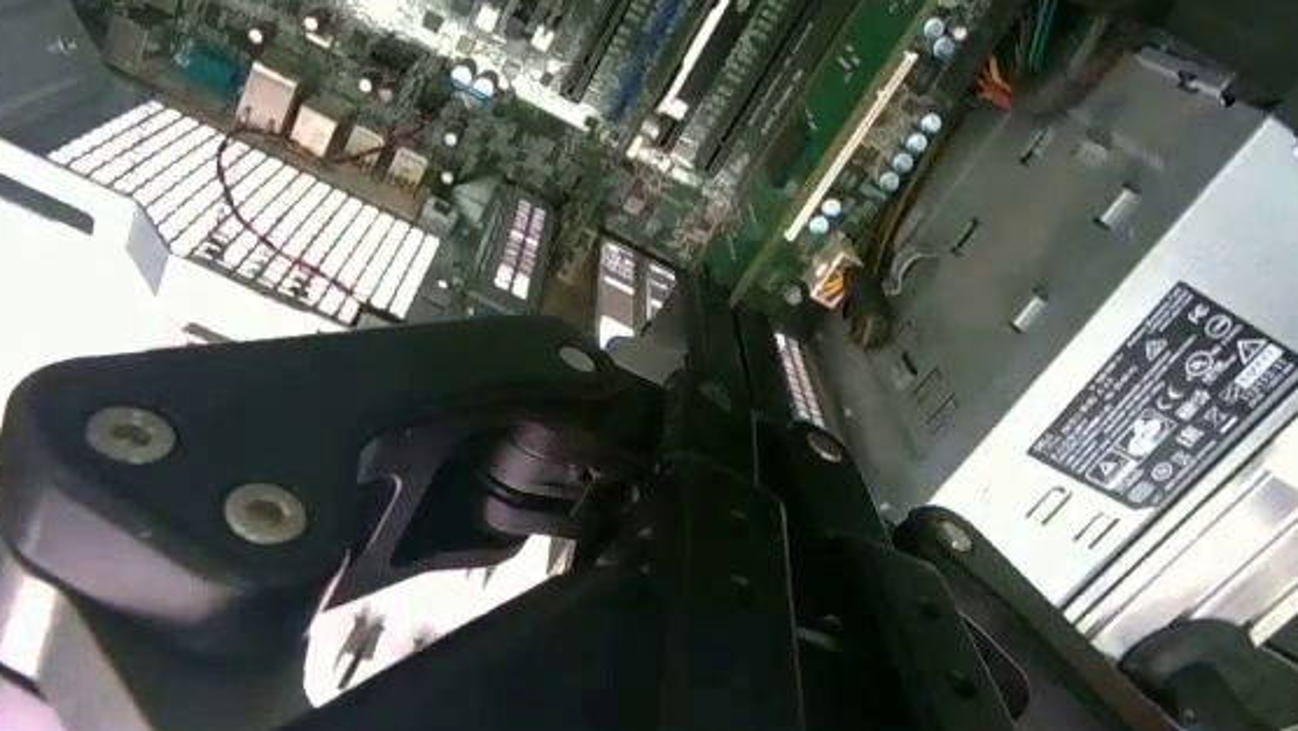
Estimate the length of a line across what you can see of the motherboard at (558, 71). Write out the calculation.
True size ≈ 31.1 cm
Endpoints: (124, 71), (977, 71)
Size in pixels = 977 − 124 = 853 px
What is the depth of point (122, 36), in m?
0.325
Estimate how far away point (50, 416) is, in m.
0.072
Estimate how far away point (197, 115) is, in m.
0.330
